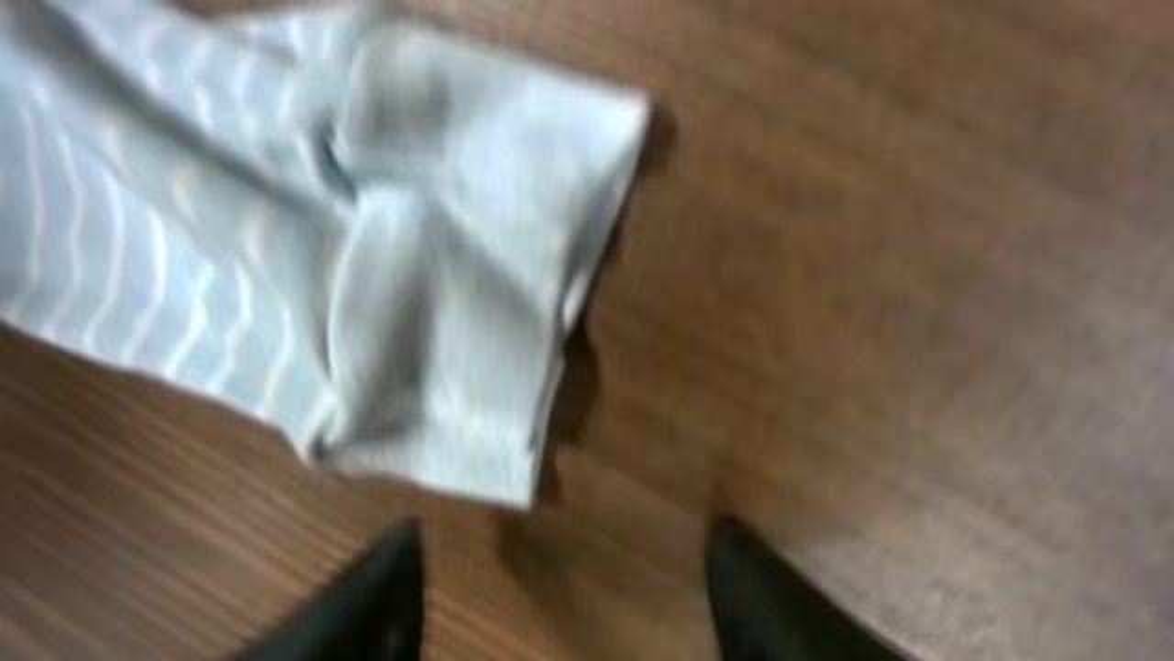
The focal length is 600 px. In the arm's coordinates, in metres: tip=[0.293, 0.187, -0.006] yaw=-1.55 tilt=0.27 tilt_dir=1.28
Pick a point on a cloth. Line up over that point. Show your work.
Cloth: pixel (316, 186)
Where the gripper would land: (591, 519)
Offset right in the picture ≈ -0.047 m
Offset up in the picture ≈ 0.054 m
Picture right, in the arm's axes = (cos(yaw), sin(yaw)) = (cos(-1.55), sin(-1.55)) = (0.021, -1.000)
Picture up, in the arm's axes = (-sin(yaw), cos(yaw)) = (1.000, 0.021)
Move = offset right × picture right + offset up × picture up = -0.047 × (0.021, -1.000) + 0.054 × (1.000, 0.021) = (0.053, 0.048) m
New position = tip + move = (0.293, 0.187) + (0.053, 0.048) = (0.346, 0.235) m
Distance to move = √(0.053² + 0.048²) = 0.072 m
Lined up already (within 0.02 m)? 0.072 ≥ 0.02, so no
